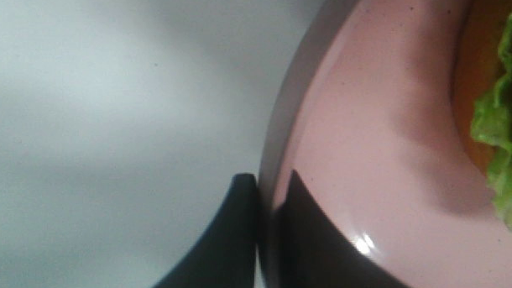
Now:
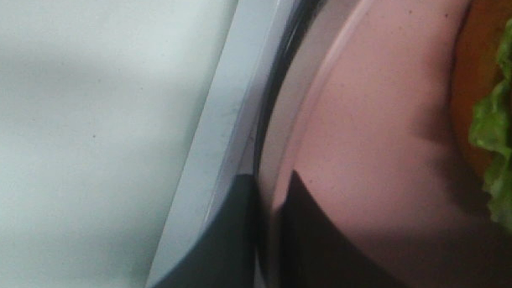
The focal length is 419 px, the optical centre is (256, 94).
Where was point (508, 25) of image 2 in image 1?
moved
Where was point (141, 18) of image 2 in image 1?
hidden
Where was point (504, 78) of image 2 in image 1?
moved
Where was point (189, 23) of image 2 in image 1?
hidden
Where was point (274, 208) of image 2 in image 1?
on the gripper
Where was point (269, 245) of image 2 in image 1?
on the gripper
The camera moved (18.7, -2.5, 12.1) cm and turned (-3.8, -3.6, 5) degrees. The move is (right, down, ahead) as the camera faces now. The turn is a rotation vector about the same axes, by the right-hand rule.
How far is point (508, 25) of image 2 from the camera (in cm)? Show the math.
Match in image 1: it moved, so can't triangulate
Estimated depth ≈ 12.4 cm
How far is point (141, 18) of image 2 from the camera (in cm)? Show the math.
Match in image 1: hidden, so can't triangulate
Estimated depth ≈ 17.7 cm
